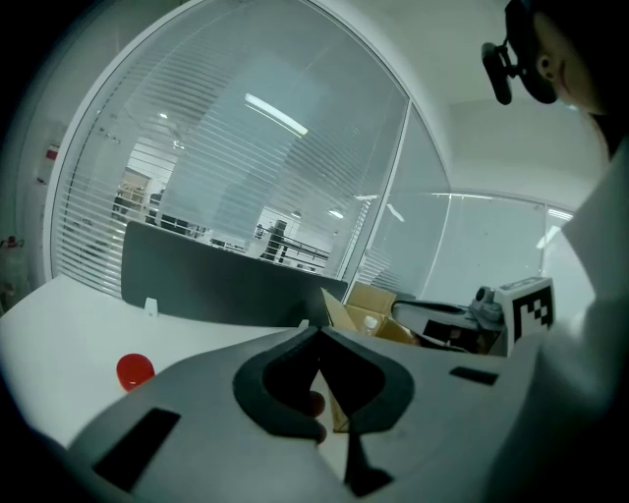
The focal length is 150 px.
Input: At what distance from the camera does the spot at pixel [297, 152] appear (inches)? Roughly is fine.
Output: About 19 inches.
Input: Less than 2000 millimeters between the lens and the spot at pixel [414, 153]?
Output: Yes
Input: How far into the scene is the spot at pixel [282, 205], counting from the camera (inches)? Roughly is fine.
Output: Roughly 20 inches.
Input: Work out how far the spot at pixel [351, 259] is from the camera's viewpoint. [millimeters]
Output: It's 746 millimeters away.
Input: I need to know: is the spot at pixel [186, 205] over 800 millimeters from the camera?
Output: No
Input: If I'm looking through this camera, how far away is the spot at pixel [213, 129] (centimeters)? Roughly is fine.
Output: The camera is 32 centimeters from the spot at pixel [213, 129].
